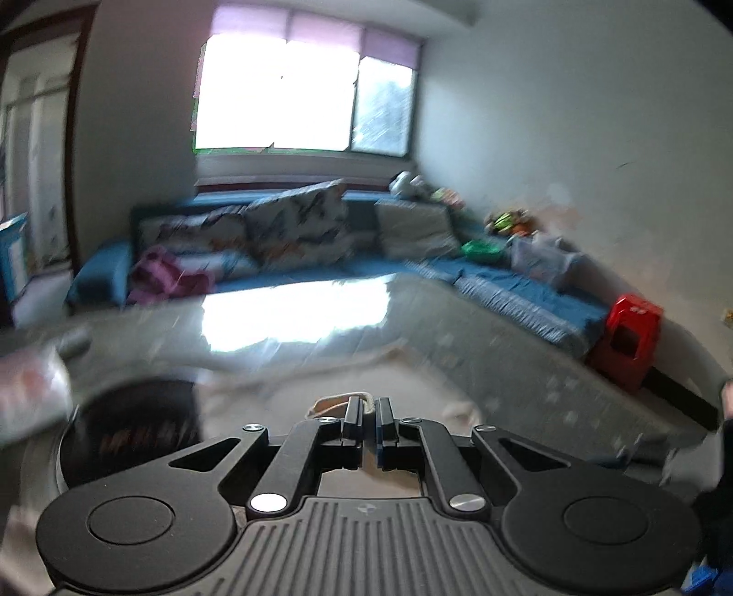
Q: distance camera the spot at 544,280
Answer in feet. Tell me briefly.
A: The depth at the spot at 544,280 is 6.2 ft.
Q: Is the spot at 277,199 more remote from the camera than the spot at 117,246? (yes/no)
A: Yes.
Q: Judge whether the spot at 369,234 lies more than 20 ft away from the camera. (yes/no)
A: No.
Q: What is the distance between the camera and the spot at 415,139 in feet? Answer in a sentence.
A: The distance between the lens and the spot at 415,139 is 9.7 ft.
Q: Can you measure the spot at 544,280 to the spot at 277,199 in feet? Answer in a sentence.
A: The spot at 544,280 and the spot at 277,199 are 5.4 ft apart.
